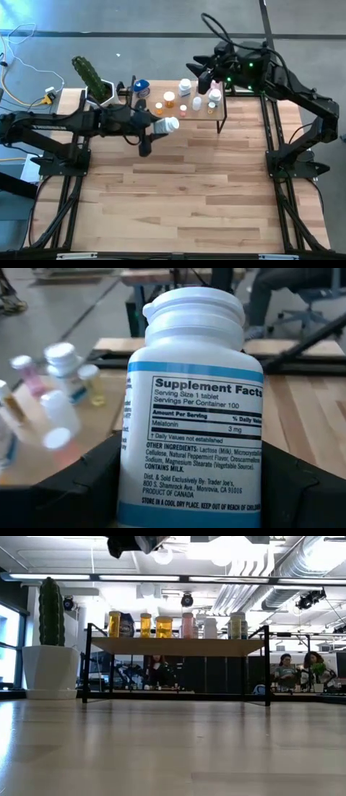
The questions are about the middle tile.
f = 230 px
How far apart are the white bottle at (195, 405) and pixel (37, 430) in real space, point to point? In mm, please. Roughly is fine. Reply in plain English.
Around 321 millimetres, point to point.
Could you tell me how far apart pixel (144, 473) and pixel (70, 338) really are? In mm, please. Roughly is fine. Reply in plain English.
Around 3028 millimetres.
How far back from the lens is the white bottle at (195, 405)? In mm, please. Roughly is fine. Reply in plain English.
Depth: 69 millimetres.
distance from pixel (81, 296) to pixel (34, 455)? In mm, please. Roughly is fine. Reply in plain English.
They're about 4259 millimetres apart.
Need the farther of pixel (144, 473) and pixel (7, 407) from the camera. Reply in plain English.
Pixel (7, 407).
